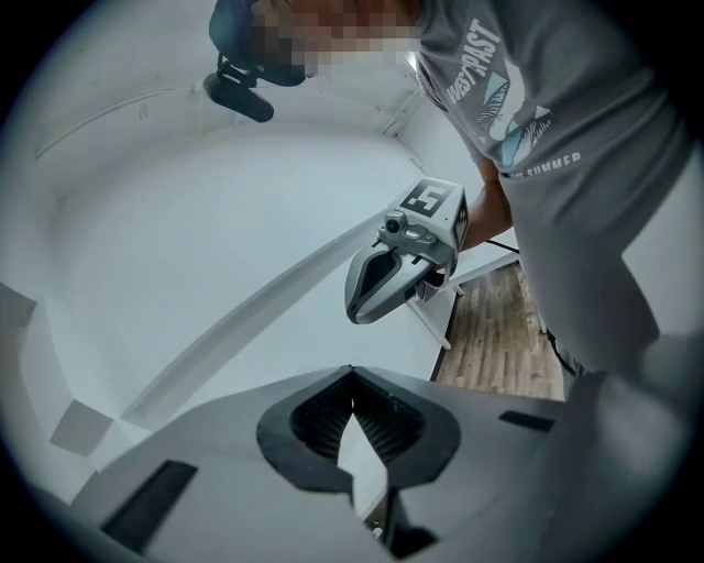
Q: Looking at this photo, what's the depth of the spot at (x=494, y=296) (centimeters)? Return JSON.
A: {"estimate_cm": 130.5}
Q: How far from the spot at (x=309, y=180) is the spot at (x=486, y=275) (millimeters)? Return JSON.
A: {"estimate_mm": 2012}
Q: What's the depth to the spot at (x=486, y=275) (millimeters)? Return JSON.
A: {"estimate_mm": 1590}
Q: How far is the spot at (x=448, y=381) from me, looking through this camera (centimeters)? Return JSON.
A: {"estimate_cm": 104.9}
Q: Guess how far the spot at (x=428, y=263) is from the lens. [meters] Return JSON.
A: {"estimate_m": 0.182}
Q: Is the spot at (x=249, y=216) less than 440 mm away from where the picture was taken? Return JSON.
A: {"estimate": false}
